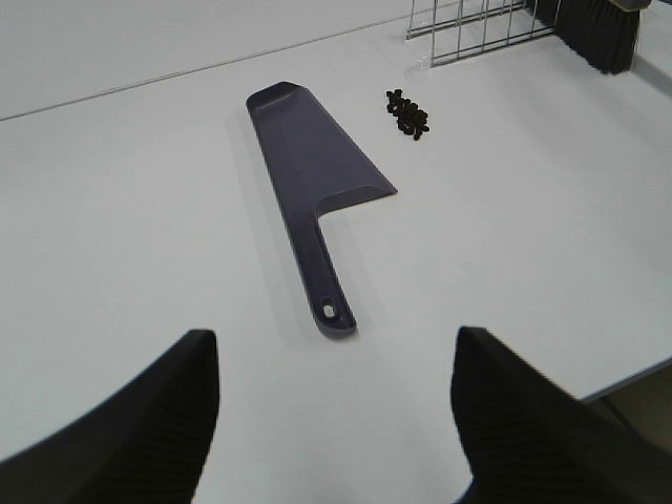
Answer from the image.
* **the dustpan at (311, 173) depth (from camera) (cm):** 53.8
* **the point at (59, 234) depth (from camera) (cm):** 51.1
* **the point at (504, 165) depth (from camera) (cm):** 53.6
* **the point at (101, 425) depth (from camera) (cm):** 7.8
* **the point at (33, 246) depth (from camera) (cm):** 50.2
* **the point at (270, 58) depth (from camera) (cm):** 70.5
